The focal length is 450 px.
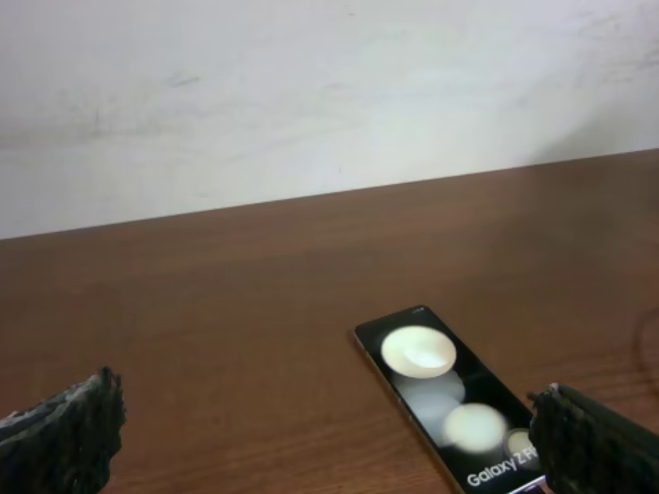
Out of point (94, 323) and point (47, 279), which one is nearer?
point (94, 323)

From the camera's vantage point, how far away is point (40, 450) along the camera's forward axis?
7.1 cm

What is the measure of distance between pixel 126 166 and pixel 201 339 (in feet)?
0.978

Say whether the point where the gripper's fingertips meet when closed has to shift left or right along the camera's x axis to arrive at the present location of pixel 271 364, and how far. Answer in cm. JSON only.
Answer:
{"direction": "left", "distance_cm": 4.6}

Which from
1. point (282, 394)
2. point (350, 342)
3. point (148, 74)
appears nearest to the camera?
point (282, 394)

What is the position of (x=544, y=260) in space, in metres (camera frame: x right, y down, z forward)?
(0.217, 0.013, 0.446)

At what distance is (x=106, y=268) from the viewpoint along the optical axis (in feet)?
1.628

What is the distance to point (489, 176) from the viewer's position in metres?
0.649

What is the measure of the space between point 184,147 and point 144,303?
0.226 m

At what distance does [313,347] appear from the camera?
0.360m

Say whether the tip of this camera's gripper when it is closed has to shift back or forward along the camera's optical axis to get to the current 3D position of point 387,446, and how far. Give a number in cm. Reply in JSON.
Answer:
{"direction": "forward", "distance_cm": 18.2}

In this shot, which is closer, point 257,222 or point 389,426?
point 389,426

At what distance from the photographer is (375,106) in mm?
588

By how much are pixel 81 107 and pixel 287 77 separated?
0.245 meters

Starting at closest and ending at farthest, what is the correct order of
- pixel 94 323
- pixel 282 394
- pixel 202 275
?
pixel 282 394, pixel 94 323, pixel 202 275

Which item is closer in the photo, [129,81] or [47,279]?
[47,279]

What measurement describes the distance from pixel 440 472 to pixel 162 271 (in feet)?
1.140

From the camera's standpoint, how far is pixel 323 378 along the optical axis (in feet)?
1.085

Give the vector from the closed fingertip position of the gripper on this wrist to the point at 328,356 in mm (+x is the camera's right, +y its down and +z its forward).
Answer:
(-1, 52, 255)

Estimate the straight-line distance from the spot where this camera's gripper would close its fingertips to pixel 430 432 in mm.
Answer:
208

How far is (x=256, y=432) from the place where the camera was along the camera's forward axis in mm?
293

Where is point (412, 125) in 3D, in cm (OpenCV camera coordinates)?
(11.4, -16.6, 61.0)

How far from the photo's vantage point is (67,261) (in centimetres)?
51.5

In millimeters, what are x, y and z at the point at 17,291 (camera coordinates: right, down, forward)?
(-327, 47, 468)

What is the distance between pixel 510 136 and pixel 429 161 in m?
0.126

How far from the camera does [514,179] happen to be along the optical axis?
0.632 meters

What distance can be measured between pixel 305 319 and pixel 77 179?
37.0 centimetres
